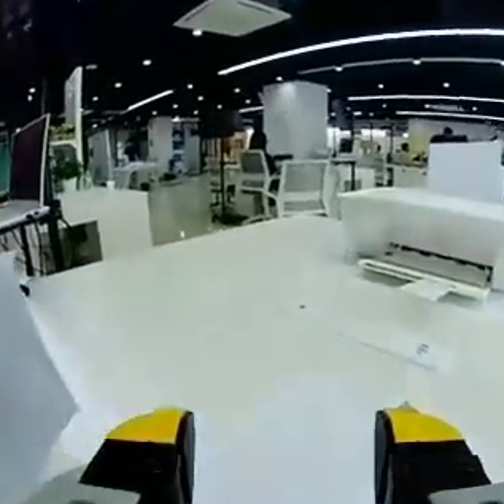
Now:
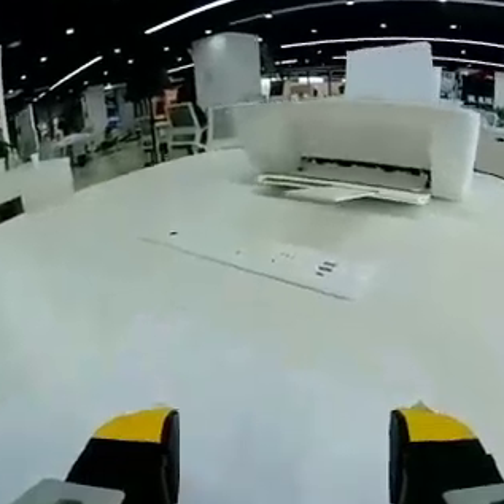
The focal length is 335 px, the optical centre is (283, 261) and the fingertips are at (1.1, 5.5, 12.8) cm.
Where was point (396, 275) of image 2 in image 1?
[467, 357]
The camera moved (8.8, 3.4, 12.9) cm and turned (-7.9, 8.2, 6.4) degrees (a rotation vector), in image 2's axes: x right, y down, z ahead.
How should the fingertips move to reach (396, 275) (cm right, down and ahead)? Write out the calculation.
Same point in image 1: (467, 357)
Lens distortion: too large to triangulate
Depth by eye: about 28.4 cm
Right of the camera: about 10.0 cm
Down from the camera: about 1.2 cm
From the fingertips = (right, down, depth) - fingertips = (10.0, 1.2, 28.4) - (1.1, 5.5, 12.8) = (8.9, -4.3, 15.6) cm
Between the fingers? no
